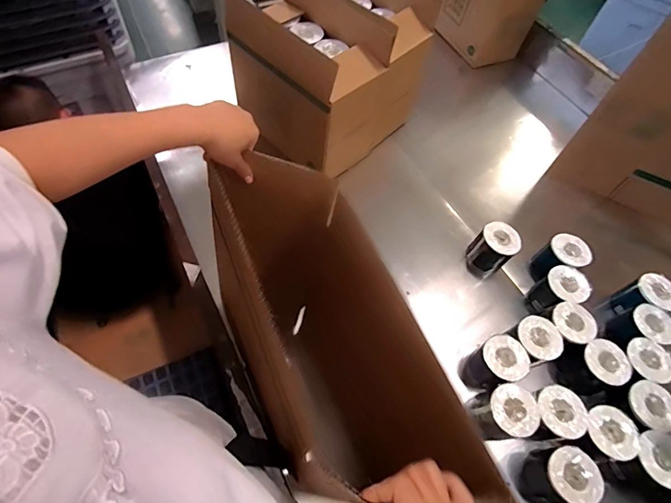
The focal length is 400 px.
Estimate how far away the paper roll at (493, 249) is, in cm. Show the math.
Edges: (468, 269), (515, 229)
Actual span ≈ 16.1 cm
Span in the image = √((515 − 468)² + (269 − 229)²) = 62 px
Distance = focal length × actual span ÷ span in the image = 400 × 16.1 ÷ 62 = 103.9 cm
